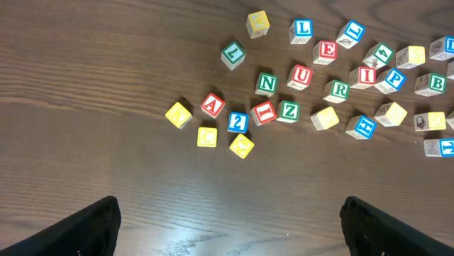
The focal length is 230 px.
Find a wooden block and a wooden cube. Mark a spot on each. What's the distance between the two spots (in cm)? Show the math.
Wooden block: at (257, 23), depth ~ 38.7 cm
Wooden cube: at (430, 82), depth ~ 39.8 cm
Gap across the image ~ 31.9 cm
Depth gap = 39.8 - 38.7 = 1.1 cm
Straight-line distance = sqrt(gap across the image**2 + depth gap**2) = sqrt(31.9**2 + 1.1**2) = 31.9 cm
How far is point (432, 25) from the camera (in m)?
0.440
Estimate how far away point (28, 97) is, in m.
0.383
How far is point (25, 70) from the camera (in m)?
0.387
